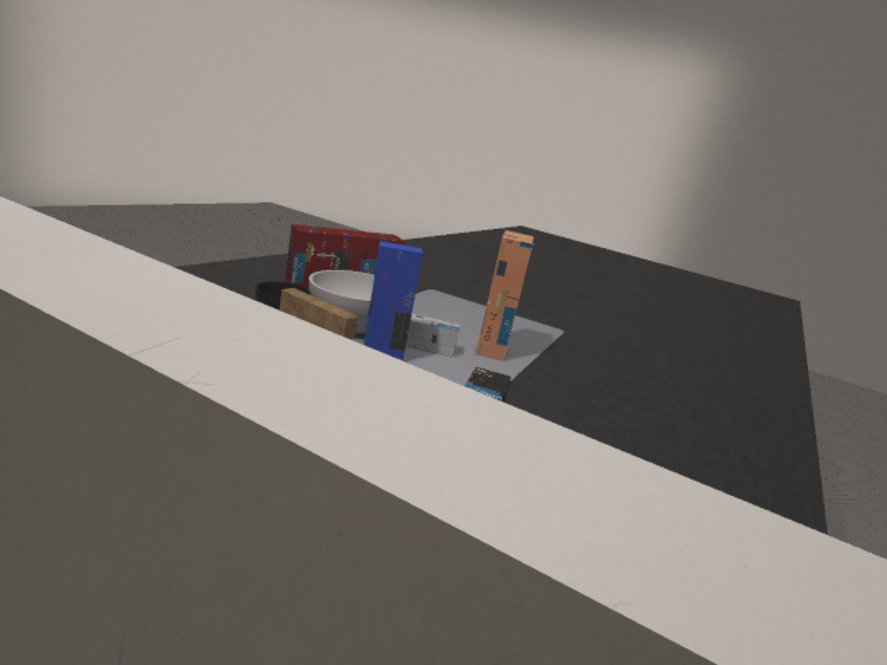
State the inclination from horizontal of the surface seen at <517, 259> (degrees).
Around 90°.

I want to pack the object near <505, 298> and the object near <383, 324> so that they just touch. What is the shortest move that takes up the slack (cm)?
Around 10.6 cm.

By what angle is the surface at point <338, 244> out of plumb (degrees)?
Around 0°.

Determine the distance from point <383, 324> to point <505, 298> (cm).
Around 16.1 cm.

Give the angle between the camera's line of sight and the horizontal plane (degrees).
Around 19°.

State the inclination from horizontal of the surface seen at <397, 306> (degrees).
Around 90°.

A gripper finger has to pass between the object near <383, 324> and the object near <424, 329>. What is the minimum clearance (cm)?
Around 3.5 cm.

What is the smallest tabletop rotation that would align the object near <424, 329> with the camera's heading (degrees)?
Around 87°.

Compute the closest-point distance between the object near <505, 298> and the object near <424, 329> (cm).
Around 2.7 cm.

